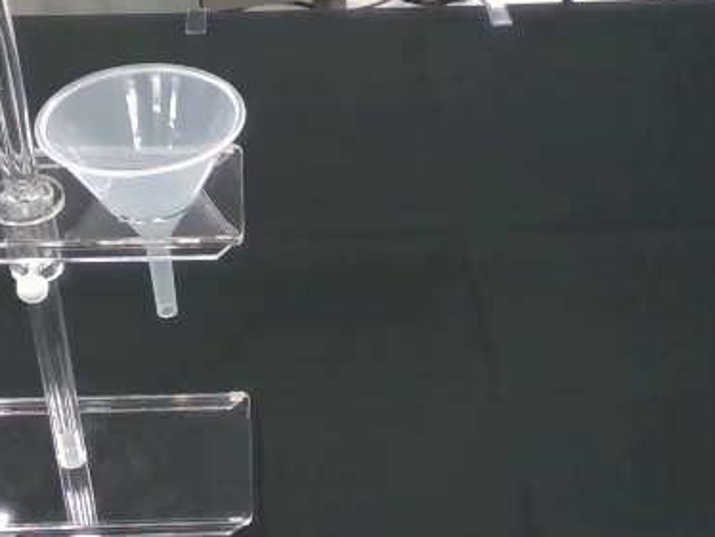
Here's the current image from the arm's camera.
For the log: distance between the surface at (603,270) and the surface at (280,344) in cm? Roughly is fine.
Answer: Estimated: 23 cm.
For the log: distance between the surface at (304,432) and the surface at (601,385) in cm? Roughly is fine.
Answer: Estimated: 18 cm.
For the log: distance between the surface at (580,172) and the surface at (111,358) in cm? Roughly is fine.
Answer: Estimated: 38 cm.
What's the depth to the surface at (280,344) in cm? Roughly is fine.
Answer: The surface at (280,344) sits about 72 cm away.
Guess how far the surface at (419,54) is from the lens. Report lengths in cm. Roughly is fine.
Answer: The depth is 100 cm.
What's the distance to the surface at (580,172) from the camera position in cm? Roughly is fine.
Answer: 88 cm or so.
